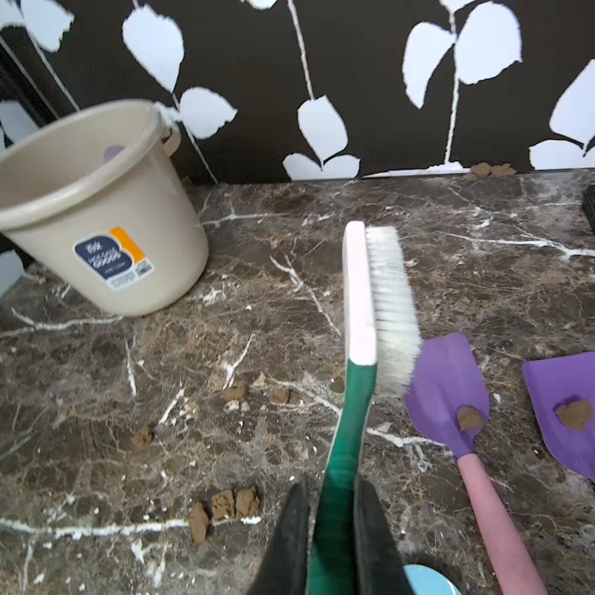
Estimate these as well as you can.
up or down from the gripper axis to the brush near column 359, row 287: up
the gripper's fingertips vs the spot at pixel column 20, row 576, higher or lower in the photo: higher
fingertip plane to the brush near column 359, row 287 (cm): 6.5
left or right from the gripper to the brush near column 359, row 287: right
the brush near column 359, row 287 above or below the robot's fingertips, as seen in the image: above
